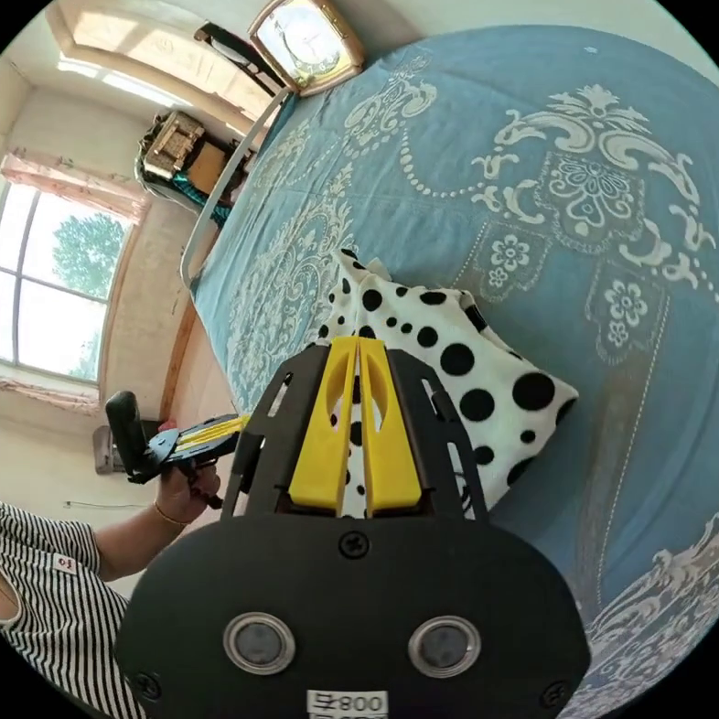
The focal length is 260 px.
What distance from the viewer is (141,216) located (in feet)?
8.032

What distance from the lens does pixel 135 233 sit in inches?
99.32

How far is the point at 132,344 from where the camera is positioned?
315.4 cm

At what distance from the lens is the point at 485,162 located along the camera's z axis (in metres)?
0.303

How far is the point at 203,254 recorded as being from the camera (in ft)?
10.665

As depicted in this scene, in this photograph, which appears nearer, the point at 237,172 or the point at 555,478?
the point at 555,478

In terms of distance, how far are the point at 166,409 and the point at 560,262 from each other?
5379 mm

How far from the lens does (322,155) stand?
619mm

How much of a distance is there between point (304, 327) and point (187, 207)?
127.61 inches

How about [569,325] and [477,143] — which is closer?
[569,325]

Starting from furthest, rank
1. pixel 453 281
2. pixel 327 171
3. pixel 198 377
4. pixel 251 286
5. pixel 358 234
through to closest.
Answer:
pixel 198 377, pixel 251 286, pixel 327 171, pixel 358 234, pixel 453 281

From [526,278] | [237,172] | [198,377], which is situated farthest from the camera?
[198,377]

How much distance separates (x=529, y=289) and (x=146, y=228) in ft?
14.384

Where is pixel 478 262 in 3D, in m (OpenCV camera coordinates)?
(0.157, -0.125, 0.300)

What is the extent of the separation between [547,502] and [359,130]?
2.819 feet

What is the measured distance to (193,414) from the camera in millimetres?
3171

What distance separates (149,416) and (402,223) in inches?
212.89

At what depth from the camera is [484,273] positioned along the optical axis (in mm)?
293

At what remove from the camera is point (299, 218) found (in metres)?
0.614

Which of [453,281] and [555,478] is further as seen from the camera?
[453,281]

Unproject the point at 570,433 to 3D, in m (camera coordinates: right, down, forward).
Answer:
(0.210, 0.075, 0.198)

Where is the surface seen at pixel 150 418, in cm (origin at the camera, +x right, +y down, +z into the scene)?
(-390.8, 114.5, 378.7)

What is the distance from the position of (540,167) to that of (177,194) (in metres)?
3.561
